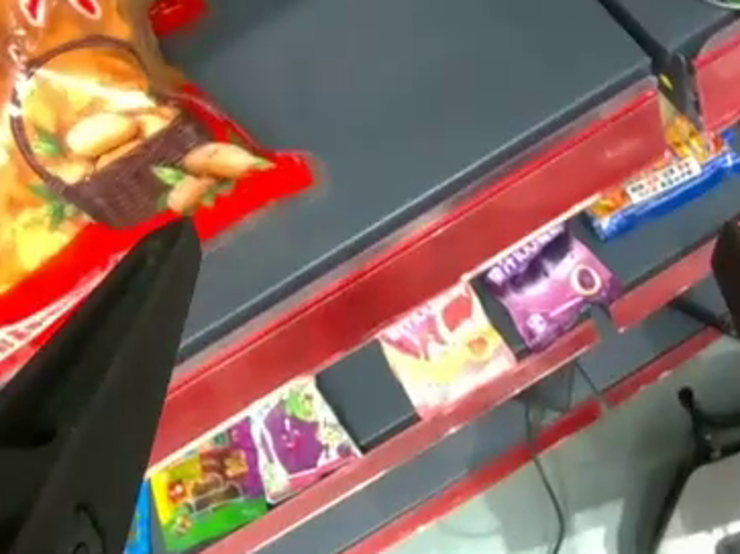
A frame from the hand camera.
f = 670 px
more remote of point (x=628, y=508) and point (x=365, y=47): Point (x=628, y=508)
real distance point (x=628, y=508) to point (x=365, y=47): 96.4 centimetres
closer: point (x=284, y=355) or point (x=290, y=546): Point (x=284, y=355)
